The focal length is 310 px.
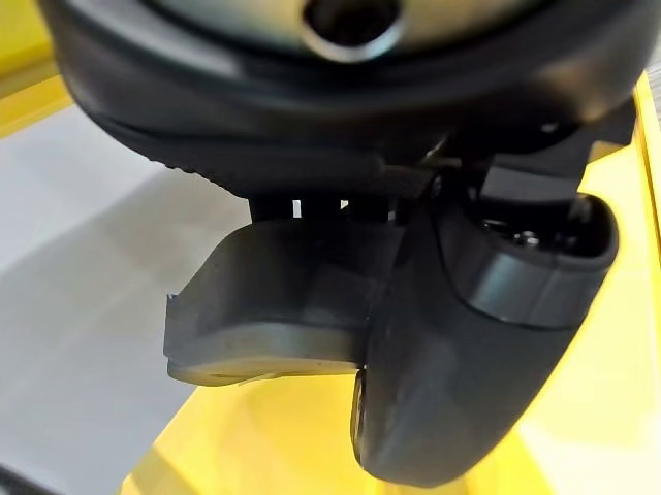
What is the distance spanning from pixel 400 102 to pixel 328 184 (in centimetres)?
3.4

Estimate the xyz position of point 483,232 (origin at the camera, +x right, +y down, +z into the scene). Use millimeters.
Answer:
(22, -4, 51)

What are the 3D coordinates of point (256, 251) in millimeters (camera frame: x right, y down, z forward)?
(-31, -3, 106)

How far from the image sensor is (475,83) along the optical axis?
0.137ft

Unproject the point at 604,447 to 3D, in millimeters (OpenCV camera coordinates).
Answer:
(108, 79, 130)

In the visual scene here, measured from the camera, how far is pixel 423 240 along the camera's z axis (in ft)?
0.20

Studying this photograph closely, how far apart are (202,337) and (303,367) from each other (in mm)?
35

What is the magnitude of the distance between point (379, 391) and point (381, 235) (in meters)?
0.05

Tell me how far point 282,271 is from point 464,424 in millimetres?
64

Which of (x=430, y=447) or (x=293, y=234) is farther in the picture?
(x=293, y=234)

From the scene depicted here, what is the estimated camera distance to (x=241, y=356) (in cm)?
9.9

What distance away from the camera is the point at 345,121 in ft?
0.16

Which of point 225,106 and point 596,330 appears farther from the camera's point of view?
point 596,330

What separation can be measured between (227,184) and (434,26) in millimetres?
64

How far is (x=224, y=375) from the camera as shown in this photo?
0.407 ft

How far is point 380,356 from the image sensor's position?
75 mm

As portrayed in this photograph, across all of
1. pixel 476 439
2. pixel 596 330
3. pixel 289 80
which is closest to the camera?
pixel 289 80

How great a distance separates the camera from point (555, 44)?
3.8 cm

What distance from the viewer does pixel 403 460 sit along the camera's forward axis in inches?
3.13

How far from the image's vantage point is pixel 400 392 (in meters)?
0.07

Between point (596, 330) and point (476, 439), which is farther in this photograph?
point (596, 330)

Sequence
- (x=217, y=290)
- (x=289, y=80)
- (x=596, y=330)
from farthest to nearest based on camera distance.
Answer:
(x=596, y=330), (x=217, y=290), (x=289, y=80)
